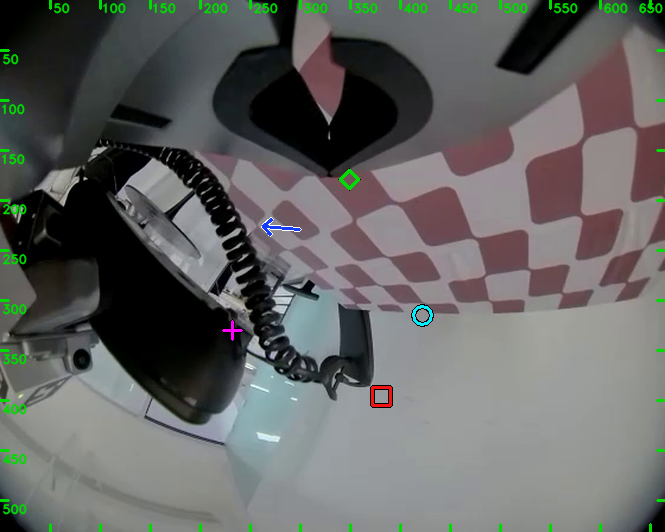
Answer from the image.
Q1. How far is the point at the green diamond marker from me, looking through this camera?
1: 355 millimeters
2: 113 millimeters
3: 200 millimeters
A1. 3

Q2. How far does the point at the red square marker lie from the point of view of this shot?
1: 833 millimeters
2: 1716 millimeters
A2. 1

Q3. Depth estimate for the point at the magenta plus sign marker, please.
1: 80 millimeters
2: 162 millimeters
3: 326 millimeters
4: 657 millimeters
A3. 1

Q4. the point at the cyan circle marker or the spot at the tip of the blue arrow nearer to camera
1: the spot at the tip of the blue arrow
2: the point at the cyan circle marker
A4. 1

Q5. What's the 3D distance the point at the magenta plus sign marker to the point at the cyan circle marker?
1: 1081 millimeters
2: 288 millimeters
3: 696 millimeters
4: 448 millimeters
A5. 1

